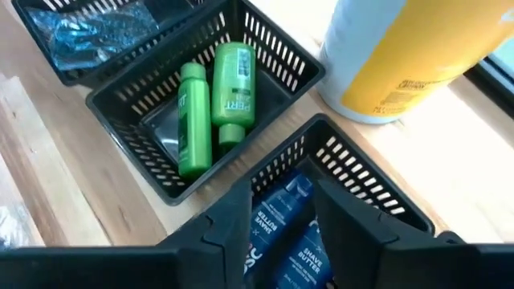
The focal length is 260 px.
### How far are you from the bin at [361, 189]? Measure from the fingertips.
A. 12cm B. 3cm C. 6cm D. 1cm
A.

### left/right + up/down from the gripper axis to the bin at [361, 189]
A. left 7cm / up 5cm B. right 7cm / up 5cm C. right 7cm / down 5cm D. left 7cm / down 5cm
C.

